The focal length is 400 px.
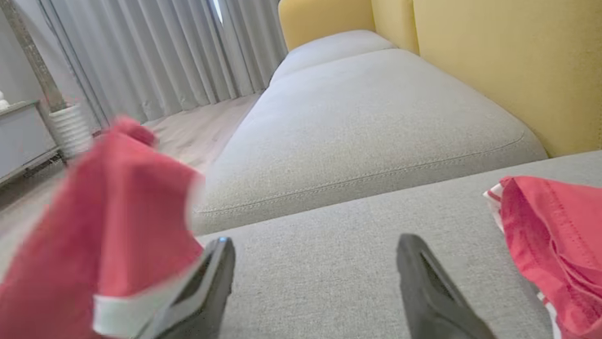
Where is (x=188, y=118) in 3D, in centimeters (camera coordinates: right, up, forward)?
(-94.0, 42.0, 344.3)

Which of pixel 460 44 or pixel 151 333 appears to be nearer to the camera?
pixel 151 333

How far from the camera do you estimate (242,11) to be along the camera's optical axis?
137.72 inches

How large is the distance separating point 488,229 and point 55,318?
0.945 ft

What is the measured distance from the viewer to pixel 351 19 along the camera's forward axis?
103.35 inches

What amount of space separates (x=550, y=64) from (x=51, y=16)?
407.4 cm

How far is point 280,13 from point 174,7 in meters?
1.247

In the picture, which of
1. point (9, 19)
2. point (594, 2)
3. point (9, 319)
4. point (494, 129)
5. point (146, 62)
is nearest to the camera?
point (9, 319)

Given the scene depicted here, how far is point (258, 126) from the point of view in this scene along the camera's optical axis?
2.879 ft

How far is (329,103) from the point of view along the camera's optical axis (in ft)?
2.798

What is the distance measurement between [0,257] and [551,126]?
195.7cm

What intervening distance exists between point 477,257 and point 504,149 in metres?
0.337

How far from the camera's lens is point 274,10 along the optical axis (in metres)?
3.476

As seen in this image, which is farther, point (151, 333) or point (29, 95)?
point (29, 95)

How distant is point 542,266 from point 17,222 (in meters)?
2.386

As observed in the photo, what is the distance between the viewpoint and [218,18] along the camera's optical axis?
138.67 inches

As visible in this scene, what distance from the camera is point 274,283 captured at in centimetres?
29.5

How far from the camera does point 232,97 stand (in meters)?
3.735

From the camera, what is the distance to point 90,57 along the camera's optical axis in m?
3.685

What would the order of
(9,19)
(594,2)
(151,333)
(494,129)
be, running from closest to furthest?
(151,333)
(594,2)
(494,129)
(9,19)

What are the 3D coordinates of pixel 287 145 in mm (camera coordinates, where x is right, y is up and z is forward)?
(-22, 38, 684)

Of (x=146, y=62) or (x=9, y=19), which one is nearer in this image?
(x=9, y=19)

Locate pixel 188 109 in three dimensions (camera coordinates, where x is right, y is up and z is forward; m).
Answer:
(-1.027, 0.536, 3.797)
